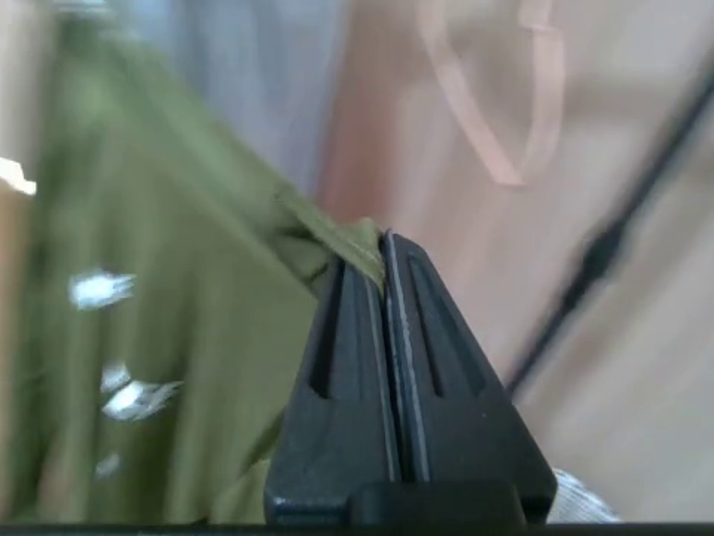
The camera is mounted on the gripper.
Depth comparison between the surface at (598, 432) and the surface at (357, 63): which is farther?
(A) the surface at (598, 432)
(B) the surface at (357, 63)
(A)
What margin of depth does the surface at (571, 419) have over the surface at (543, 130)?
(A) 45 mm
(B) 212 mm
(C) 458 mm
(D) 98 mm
(B)
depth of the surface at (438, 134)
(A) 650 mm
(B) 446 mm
(A)
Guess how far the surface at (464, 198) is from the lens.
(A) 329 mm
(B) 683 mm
(B)
